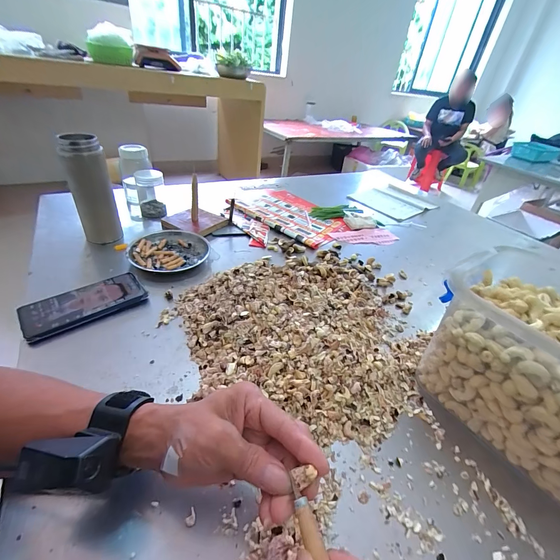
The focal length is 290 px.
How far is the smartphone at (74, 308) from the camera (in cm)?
43.0
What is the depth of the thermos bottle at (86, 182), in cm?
52.6
